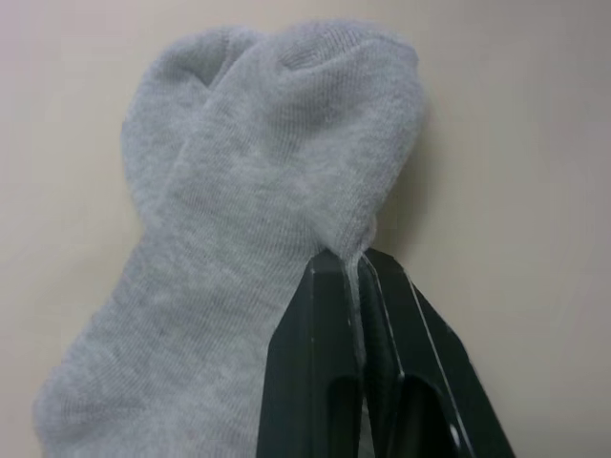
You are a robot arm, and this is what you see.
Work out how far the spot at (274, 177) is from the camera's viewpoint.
Roughly 0.103 m.
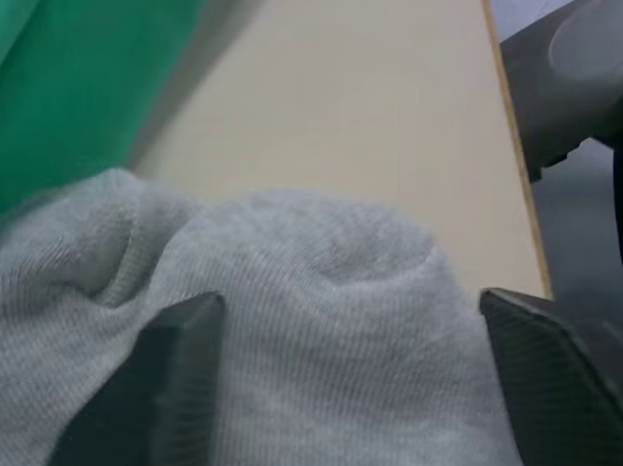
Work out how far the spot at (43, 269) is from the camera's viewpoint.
Roughly 0.097 m.
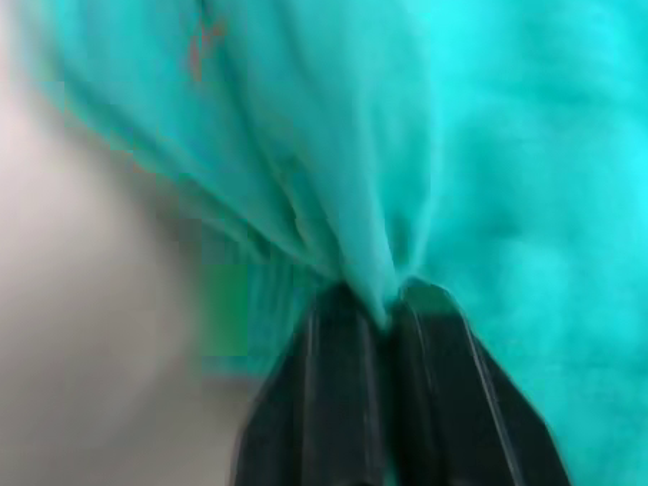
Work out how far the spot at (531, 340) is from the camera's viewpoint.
Roughly 0.100 m.
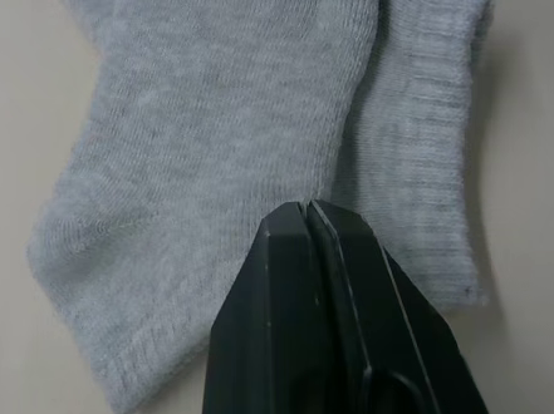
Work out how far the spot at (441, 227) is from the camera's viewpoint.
Roughly 0.099 m.
